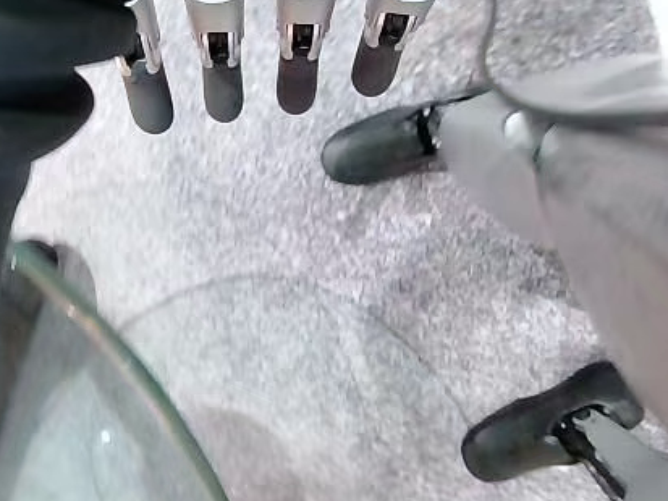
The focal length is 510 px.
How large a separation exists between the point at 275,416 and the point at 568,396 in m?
0.328

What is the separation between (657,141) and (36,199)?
0.678m

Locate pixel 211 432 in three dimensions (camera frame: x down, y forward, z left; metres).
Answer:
(0.241, 0.673, 0.163)

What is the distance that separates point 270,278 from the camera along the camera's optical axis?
0.621 metres

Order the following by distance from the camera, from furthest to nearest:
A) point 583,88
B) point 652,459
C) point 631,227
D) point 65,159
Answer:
point 65,159
point 652,459
point 583,88
point 631,227

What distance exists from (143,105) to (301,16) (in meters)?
0.051

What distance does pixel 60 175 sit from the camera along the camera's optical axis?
0.615 metres

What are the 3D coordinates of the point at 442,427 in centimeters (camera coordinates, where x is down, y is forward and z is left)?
(20.8, 64.5, -12.4)

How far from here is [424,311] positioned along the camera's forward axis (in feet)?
2.024

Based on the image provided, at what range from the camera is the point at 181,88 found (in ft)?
1.905

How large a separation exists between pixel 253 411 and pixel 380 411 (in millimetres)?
160

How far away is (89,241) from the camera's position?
63.1 centimetres

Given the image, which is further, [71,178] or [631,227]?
[71,178]

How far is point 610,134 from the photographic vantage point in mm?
162

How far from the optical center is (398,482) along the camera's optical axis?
26.16 inches

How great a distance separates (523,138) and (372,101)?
1.217 ft

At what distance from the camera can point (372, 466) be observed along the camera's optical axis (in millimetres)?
663

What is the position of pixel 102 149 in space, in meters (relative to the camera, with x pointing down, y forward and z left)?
(-0.127, 0.603, 0.289)

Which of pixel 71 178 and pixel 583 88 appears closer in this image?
pixel 583 88

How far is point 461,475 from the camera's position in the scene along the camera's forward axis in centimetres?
65.7

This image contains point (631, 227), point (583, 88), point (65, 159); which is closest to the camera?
point (631, 227)

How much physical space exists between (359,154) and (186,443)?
1.244 ft

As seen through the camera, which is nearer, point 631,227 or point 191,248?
point 631,227
